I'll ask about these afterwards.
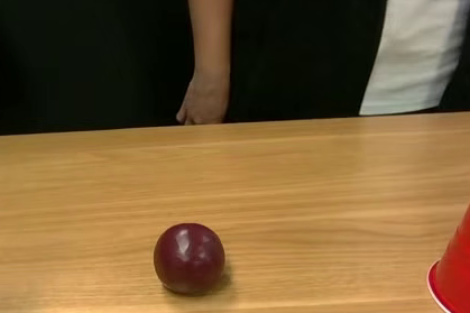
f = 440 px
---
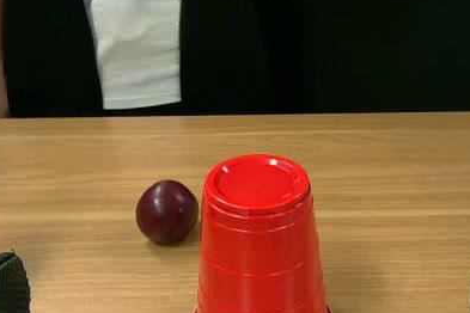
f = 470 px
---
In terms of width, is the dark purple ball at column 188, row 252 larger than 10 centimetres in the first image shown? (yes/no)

No.

